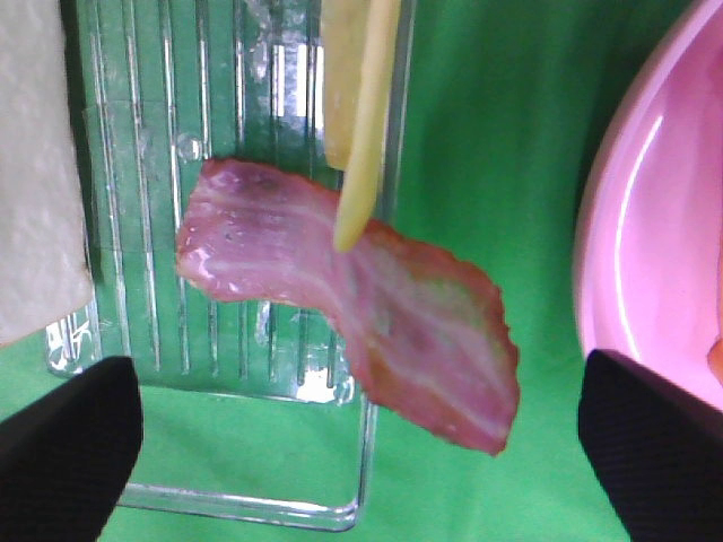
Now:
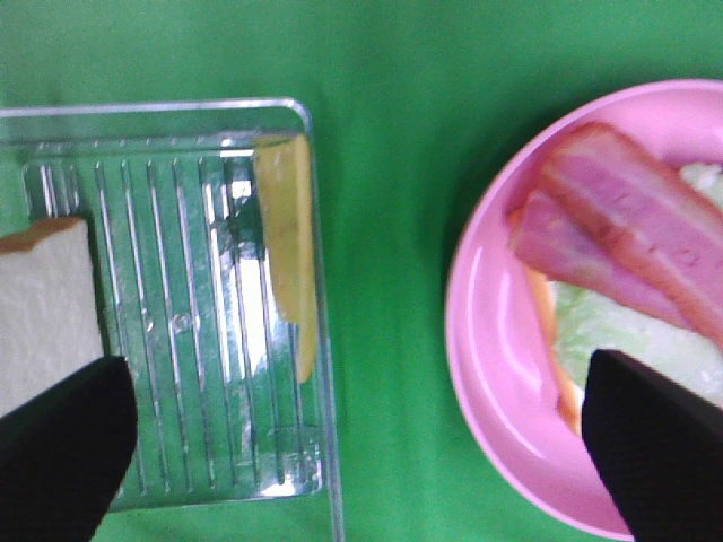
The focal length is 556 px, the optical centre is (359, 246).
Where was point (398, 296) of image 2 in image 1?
[509, 155]
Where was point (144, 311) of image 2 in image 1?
[137, 120]
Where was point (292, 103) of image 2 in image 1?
out of view
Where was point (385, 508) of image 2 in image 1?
[434, 440]
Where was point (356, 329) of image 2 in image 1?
[436, 195]
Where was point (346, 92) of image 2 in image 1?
out of view
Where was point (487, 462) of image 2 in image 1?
hidden
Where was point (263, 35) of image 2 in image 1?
out of view
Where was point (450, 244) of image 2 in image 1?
[610, 82]
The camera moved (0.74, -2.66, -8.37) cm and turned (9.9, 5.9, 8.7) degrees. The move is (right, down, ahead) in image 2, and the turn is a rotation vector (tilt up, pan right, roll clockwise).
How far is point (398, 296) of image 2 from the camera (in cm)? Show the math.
Match in image 1: (509, 155)
Lens distortion: small
Corrected for the turn = (509, 155) rotated by (-9.9, -5.9, -8.7) degrees = (440, 236)
Shift in y = 236 - 296 = -60 px
Pixels from centre = 236 - 246 = -10 px
Depth = (focal length · move down - pixels from centre · move ahead) / shift = (556 · (-2.66) - (-10) · (-8.37)) / (-60) = (-1478.96 - 83.7) / (-60) = -1562.66 / (-60) = 26.0 cm
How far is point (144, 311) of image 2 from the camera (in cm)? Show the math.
Match in image 1: (137, 120)
Lens distortion: small
Corrected for the turn = (137, 120) rotated by (-9.9, -5.9, -8.7) degrees = (63, 254)
Shift in x = 63 - 144 = -81 px
Pixels from centre = 63 - 359 = -296 px
Depth = (focal length · move right - pixels from centre · move ahead) / shift = (556 · 0.74 - (-296) · (-8.37)) / (-81) = (411.44 - 2477.52) / (-81) = -2066.08 / (-81) = 25.5 cm
